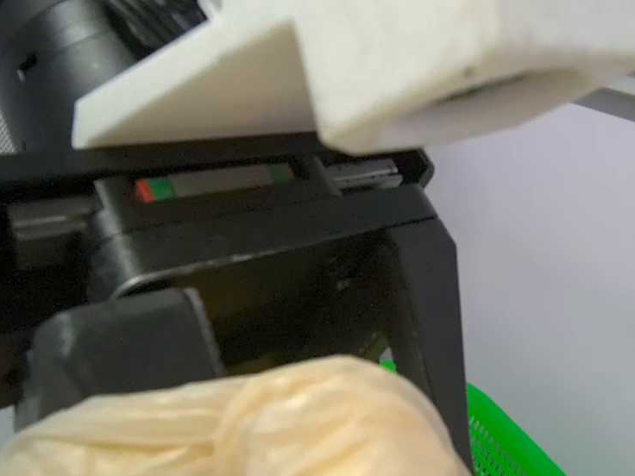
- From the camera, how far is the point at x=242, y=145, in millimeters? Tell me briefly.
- Somewhere near 115 millimeters.
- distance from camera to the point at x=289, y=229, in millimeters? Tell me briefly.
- 108 millimeters.
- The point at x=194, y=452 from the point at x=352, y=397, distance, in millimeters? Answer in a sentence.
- It comes to 22 millimeters.
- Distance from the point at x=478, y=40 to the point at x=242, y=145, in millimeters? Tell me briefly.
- Approximately 72 millimeters.
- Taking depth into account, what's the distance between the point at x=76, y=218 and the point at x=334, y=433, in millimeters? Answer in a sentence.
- That's roughly 62 millimeters.
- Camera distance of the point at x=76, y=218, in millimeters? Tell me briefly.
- Depth: 100 millimeters.
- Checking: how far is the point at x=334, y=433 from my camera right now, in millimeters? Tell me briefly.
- Maybe 55 millimeters.
